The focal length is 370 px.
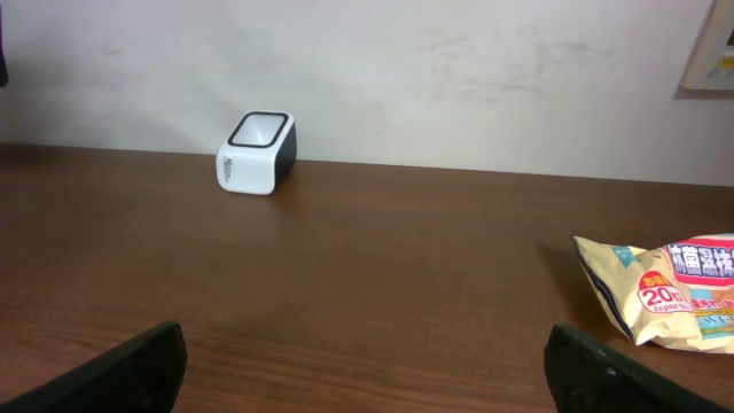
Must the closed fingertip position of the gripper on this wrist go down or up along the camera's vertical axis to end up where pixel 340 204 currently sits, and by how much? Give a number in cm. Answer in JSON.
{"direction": "up", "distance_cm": 3.5}

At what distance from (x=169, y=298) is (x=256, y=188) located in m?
0.213

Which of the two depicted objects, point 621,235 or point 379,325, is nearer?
point 379,325

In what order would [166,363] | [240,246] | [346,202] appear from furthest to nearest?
[346,202]
[240,246]
[166,363]

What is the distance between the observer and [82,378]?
0.209ft

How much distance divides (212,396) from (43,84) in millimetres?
718

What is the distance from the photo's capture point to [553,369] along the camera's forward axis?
9.1 cm

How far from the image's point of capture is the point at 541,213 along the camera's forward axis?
495 mm

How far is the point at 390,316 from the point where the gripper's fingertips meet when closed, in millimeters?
250

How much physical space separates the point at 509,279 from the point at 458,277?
5.2 cm

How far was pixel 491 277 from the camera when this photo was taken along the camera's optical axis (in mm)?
381

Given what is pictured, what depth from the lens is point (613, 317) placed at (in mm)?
299

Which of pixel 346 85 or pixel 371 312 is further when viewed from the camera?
pixel 346 85

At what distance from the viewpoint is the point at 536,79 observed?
0.539 metres

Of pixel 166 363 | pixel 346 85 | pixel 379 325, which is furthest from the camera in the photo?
pixel 346 85

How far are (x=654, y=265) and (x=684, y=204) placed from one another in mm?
298

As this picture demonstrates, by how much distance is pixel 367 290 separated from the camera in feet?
1.195

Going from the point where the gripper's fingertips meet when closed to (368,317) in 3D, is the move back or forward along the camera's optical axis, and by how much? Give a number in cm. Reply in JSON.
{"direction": "forward", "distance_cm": 23.9}

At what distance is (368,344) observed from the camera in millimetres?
308

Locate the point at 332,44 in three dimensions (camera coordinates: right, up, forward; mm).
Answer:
(-48, 243, 559)

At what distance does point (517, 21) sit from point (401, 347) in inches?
18.01

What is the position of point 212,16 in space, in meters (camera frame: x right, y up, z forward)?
(-0.232, 0.290, 0.568)

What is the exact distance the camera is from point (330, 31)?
1.810 ft

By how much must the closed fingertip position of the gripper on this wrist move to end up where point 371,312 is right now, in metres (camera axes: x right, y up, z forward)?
(0.007, -0.063, 0.245)

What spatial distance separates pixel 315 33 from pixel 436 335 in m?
0.459

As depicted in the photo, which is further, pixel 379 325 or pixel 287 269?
pixel 287 269

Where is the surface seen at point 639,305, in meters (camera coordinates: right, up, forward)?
(0.214, -0.078, 0.287)
